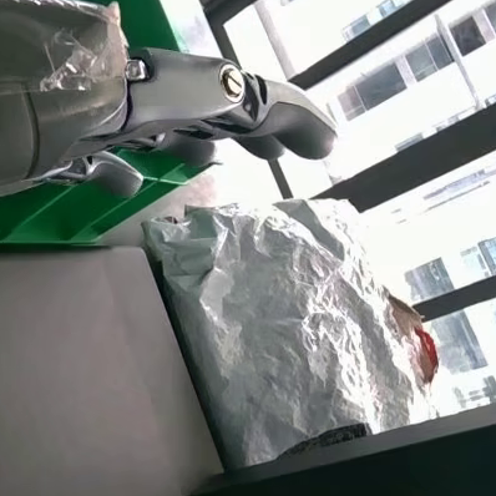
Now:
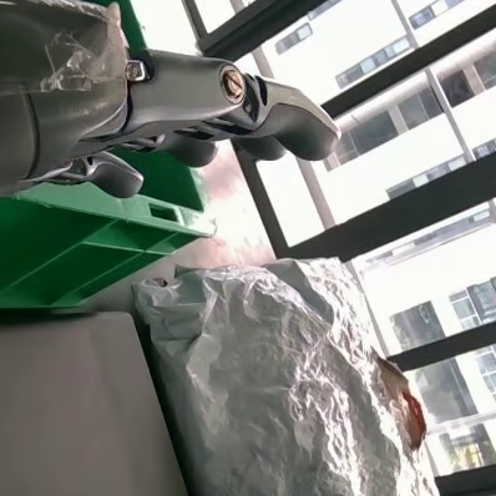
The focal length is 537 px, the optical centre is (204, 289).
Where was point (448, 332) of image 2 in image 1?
[457, 285]
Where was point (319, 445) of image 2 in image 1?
[333, 374]
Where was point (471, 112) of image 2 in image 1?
[482, 60]
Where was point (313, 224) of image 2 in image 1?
[319, 177]
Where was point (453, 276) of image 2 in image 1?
[463, 231]
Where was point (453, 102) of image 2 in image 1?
[463, 51]
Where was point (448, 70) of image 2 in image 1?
[458, 16]
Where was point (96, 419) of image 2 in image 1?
[114, 344]
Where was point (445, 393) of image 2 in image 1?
[457, 348]
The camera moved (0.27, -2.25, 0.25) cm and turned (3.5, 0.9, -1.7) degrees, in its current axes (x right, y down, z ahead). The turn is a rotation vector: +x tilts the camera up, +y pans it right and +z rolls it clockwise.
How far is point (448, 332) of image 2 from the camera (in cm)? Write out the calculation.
In image 1: (457, 285)
Lens distortion: small
With the camera's turn undone = (457, 285) rotated by (-3.5, -0.9, 1.7) degrees = (447, 325)
Shift in y = 325 - 332 = -7 px, too small to triangulate
Depth ≈ 259.6 cm
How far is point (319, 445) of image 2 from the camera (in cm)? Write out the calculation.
In image 1: (333, 374)
Lens distortion: small
With the camera's turn undone = (333, 374) rotated by (-3.5, -0.9, 1.7) degrees = (322, 411)
Shift in y = 411 - 445 = -34 px
Pixels from centre = 411 - 289 = 122 px
Depth = (focal length * move down - pixels from centre * move ahead) / shift = (537 * (-2.25) - 122 * 0.25) / (-34) = (-1208.25 - 30.5) / (-34) = -1238.75 / (-34) = 36.4 cm
